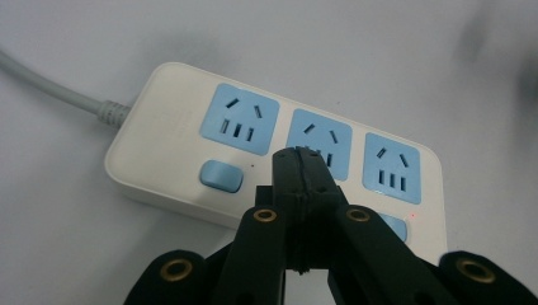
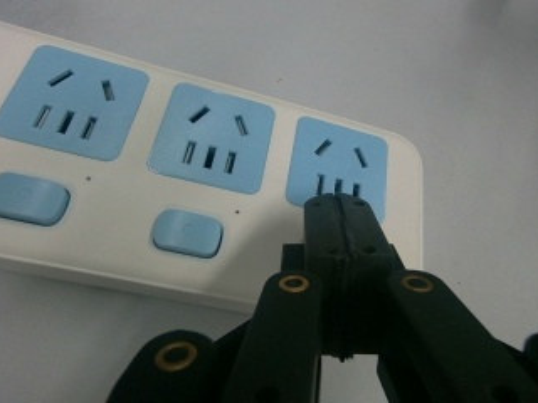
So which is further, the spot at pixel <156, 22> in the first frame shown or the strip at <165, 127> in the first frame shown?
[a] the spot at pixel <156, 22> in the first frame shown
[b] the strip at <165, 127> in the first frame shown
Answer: a
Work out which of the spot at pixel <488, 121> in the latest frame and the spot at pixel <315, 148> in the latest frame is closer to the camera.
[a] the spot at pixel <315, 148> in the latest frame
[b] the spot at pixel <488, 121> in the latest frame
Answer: a
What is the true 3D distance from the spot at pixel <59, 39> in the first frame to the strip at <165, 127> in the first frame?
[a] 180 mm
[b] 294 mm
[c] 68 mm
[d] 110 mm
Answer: d
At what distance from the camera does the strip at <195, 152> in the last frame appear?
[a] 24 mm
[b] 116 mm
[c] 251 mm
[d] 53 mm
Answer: b
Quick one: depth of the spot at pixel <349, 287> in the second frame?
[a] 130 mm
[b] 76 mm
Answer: b
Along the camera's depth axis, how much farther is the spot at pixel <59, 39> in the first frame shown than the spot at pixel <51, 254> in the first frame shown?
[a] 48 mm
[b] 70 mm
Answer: a
